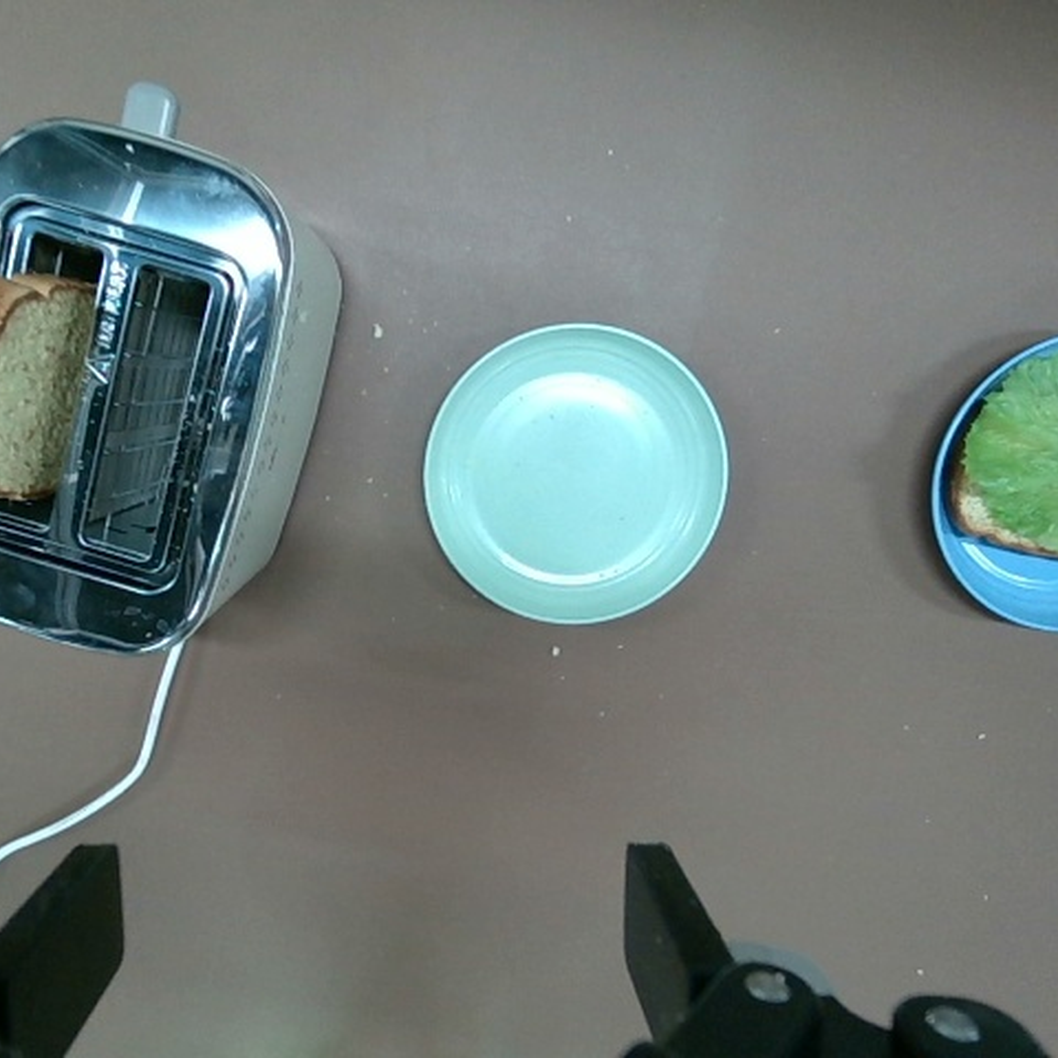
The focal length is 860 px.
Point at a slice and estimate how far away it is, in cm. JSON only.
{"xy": [9, 386], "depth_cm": 37.7}
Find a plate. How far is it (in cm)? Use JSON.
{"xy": [578, 446], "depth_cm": 57.5}
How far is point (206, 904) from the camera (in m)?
0.66
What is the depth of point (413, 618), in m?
0.61
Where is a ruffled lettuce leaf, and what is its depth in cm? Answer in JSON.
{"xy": [1048, 439], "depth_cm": 53.8}
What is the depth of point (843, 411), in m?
0.57
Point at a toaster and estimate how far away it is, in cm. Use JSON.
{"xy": [214, 285], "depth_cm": 39.3}
